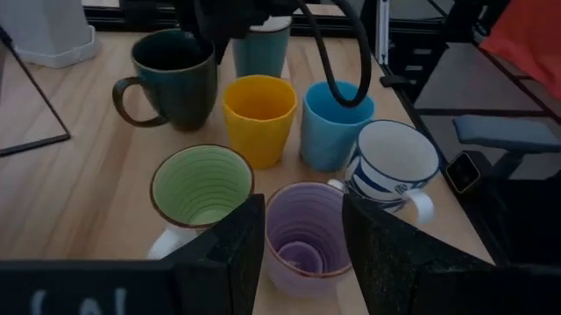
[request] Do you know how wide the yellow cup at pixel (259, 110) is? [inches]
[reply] 3.0 in
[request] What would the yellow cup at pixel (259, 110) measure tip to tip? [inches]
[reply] 4.7 in
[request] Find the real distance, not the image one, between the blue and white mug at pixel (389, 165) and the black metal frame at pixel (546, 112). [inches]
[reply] 107.1 in
